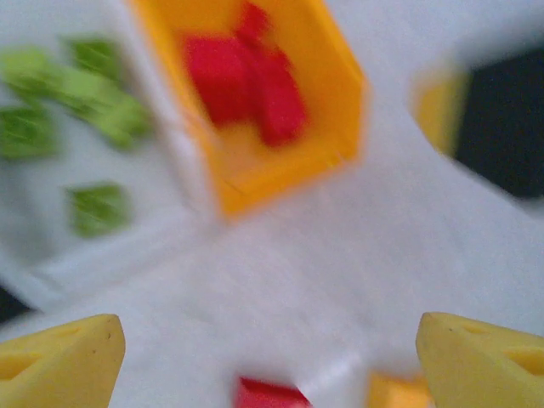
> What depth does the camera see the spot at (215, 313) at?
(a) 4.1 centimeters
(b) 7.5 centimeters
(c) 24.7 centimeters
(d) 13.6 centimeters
c
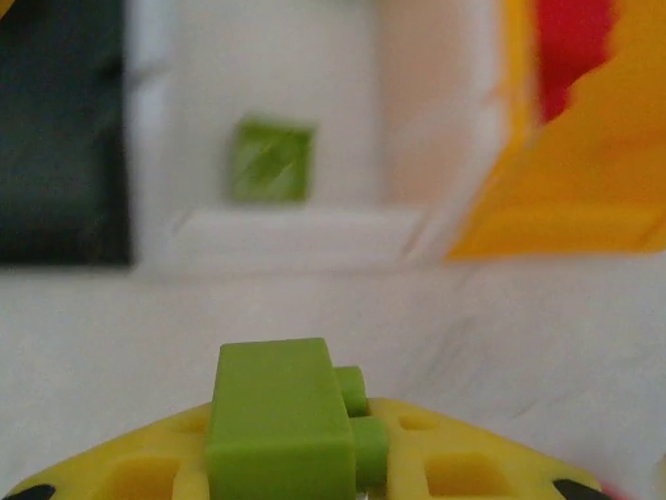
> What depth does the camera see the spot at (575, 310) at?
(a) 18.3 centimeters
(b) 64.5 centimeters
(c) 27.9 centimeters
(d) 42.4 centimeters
c
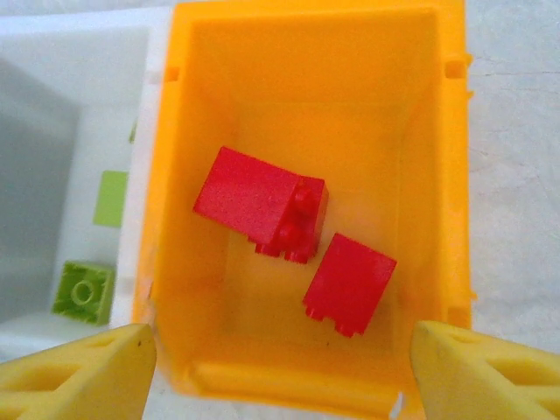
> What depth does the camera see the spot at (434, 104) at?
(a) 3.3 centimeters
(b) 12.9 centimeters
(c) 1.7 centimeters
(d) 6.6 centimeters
b
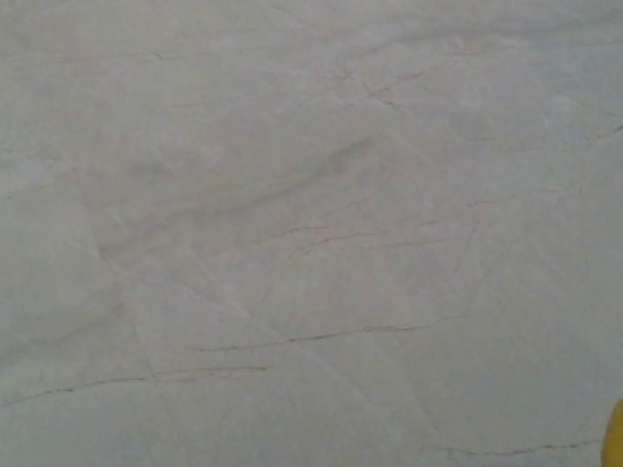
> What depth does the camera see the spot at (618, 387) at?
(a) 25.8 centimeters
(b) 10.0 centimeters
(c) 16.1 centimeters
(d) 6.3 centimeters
c
